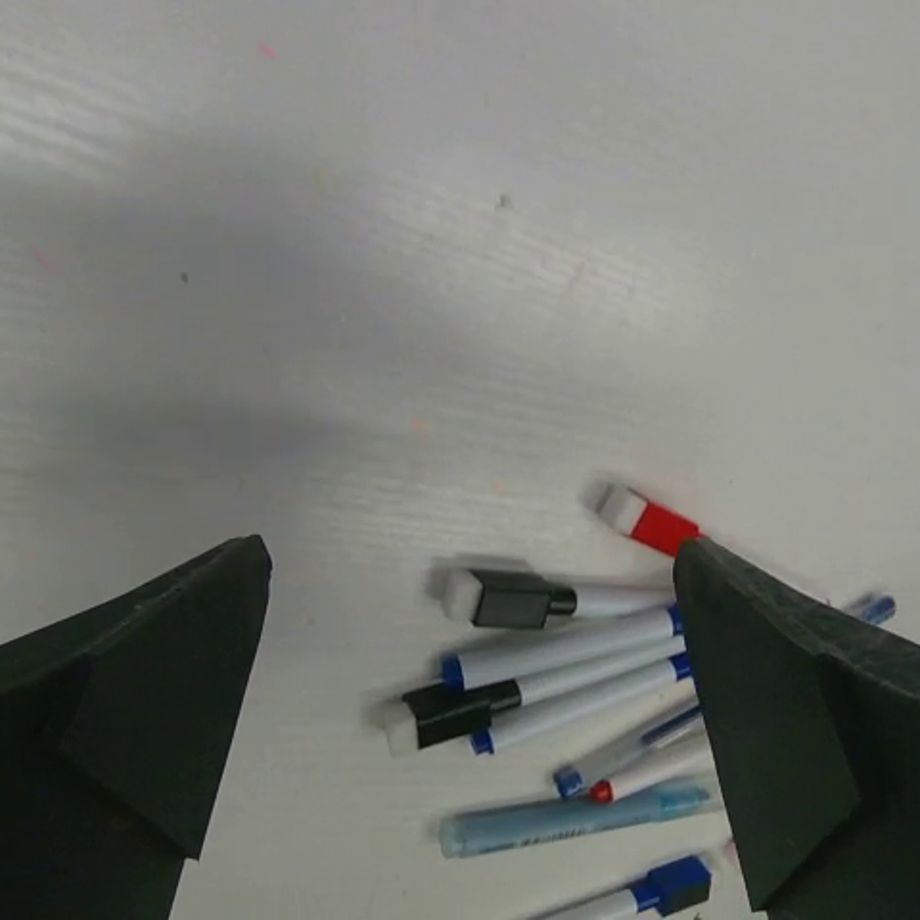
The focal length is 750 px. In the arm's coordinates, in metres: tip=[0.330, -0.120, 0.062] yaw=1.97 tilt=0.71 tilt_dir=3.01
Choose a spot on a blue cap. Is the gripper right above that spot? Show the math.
Blue cap: at (449, 666)
Going straight down, the gripper lands at: (397, 481)
Gap right in the picture ~ 0.013 m
Gap up in the picture ~ -0.057 m
Picture right, in the arm's axes = (cos(yaw), sin(yaw)) = (cos(1.97), sin(1.97)) = (-0.389, 0.921)
Picture up, in the arm's axes = (-sin(yaw), cos(yaw)) = (-0.921, -0.389)
Move = gap right * picture right + gap up * picture up = 0.013 * (-0.389, 0.921) + (-0.057) * (-0.921, -0.389) = (0.047, 0.034) m
Target = tip + move = (0.330, -0.120) + (0.047, 0.034) = (0.377, -0.086) m
Length of the move = sqrt(0.047**2 + 0.034**2) = 0.058 m
Lined up (within 0.02 m)? 0.058 >= 0.02, so no
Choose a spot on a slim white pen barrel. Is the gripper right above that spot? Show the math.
Slim white pen barrel: at (547, 685)
Going straight down, the gripper lands at: (397, 481)
Gap right in the picture ~ 0.043 m
Gap up in the picture ~ -0.068 m
Picture right, in the arm's axes = (cos(yaw), sin(yaw)) = (cos(1.97), sin(1.97)) = (-0.389, 0.921)
Picture up, in the arm's axes = (-sin(yaw), cos(yaw)) = (-0.921, -0.389)
Move = gap right * picture right + gap up * picture up = 0.043 * (-0.389, 0.921) + (-0.068) * (-0.921, -0.389) = (0.046, 0.066) m
Target = tip + move = (0.330, -0.120) + (0.046, 0.066) = (0.376, -0.054) m
Length of the move = sqrt(0.046**2 + 0.066**2) = 0.080 m
Lined up (within 0.02 m)? 0.080 >= 0.02, so no
